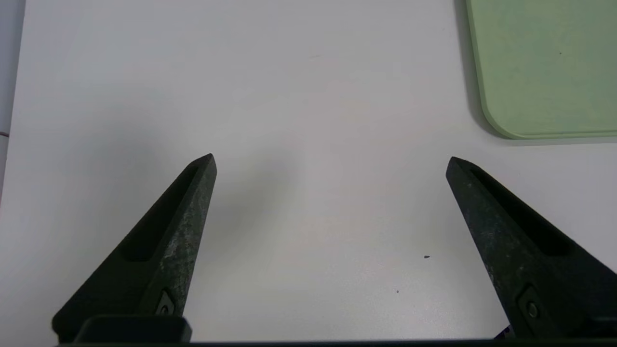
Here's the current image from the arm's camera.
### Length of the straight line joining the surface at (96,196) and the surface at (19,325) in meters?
0.114

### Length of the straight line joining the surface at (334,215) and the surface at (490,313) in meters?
0.150

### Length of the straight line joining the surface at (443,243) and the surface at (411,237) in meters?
0.027

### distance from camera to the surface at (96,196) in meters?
0.266

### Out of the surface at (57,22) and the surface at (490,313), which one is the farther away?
surface at (57,22)

